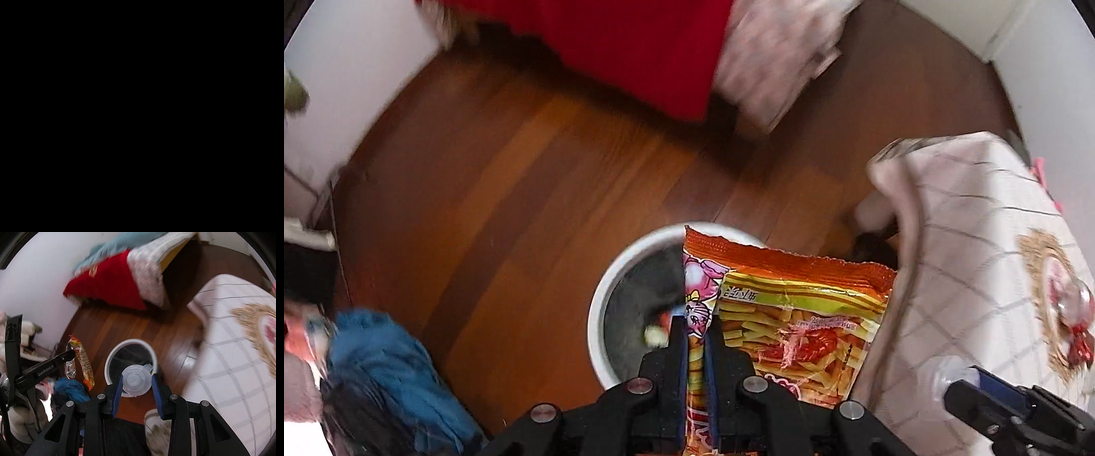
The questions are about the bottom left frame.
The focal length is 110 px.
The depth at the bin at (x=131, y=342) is 479 mm.
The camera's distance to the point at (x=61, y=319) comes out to 1360 mm.
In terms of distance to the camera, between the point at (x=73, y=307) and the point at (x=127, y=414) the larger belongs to the point at (x=73, y=307).
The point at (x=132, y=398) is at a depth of 652 mm.
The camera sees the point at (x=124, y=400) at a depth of 672 mm.
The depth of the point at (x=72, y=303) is 1403 mm.
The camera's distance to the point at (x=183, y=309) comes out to 706 mm.
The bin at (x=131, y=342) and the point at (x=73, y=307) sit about 1572 mm from each other.
